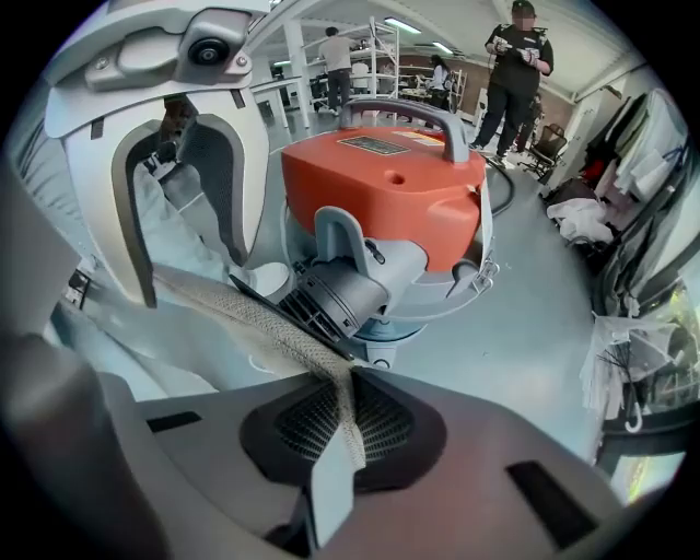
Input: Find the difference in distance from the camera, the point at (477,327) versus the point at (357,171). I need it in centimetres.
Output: 34.9 centimeters
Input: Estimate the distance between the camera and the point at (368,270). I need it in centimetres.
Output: 10.4 centimeters
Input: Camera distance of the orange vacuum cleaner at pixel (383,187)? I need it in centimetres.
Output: 8.8 centimeters
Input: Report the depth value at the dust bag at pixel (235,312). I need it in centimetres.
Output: 9.4 centimeters
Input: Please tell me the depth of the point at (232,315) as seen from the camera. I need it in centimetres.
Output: 9.4 centimeters
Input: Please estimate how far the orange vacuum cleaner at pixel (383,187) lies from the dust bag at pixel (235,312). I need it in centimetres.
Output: 12.1 centimeters
